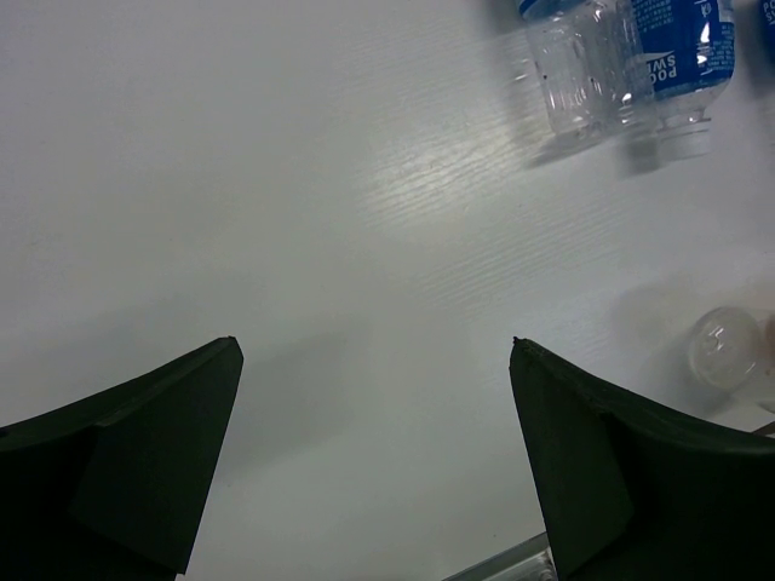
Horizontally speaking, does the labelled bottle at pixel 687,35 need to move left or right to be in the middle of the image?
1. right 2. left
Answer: 2.
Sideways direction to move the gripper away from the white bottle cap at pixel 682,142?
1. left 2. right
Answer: 1.
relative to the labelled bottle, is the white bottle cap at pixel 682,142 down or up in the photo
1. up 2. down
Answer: 2.
